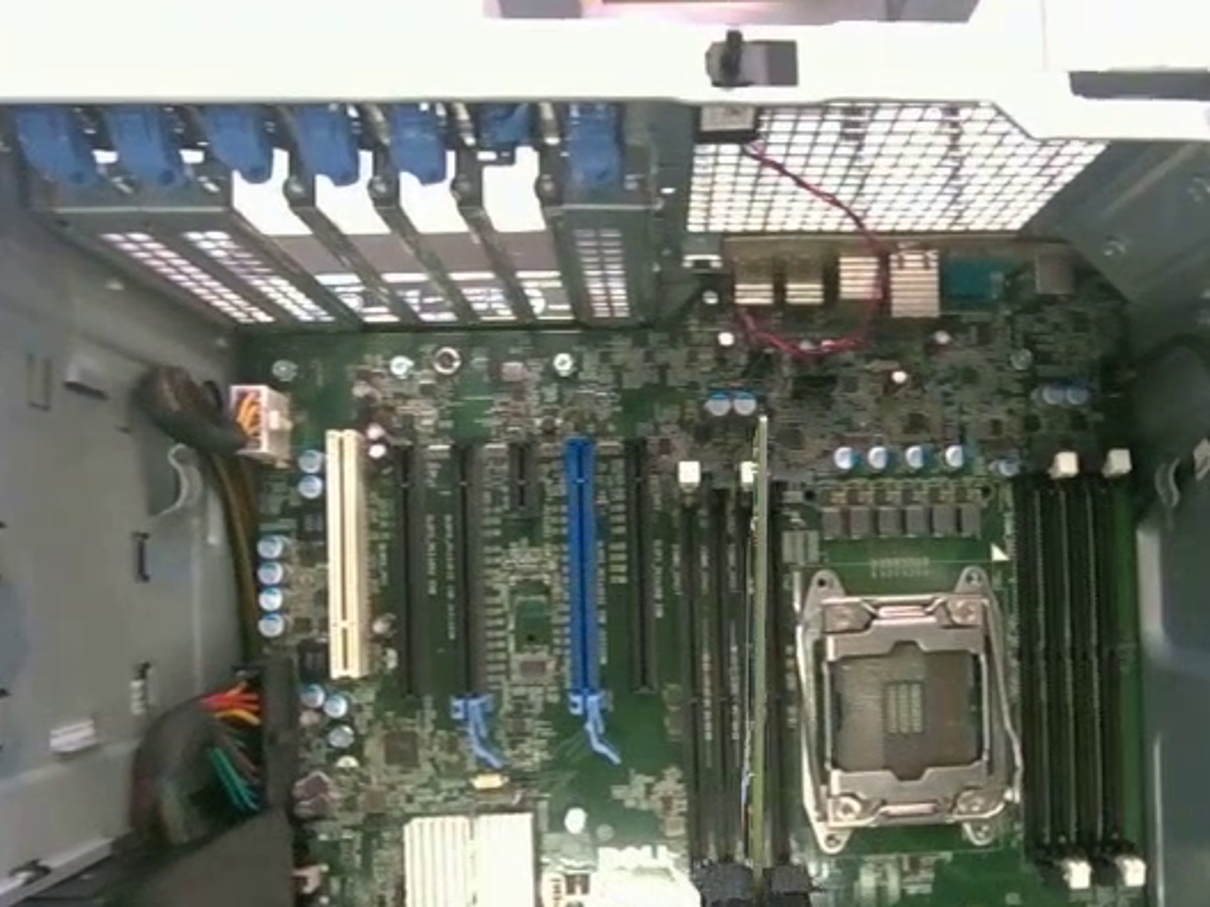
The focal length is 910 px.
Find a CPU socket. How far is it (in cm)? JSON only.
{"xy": [908, 735], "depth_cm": 33.2}
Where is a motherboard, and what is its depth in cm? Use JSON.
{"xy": [644, 605], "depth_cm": 32.6}
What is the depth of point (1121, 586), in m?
0.340
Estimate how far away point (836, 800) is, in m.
0.328
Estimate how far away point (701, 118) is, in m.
0.198
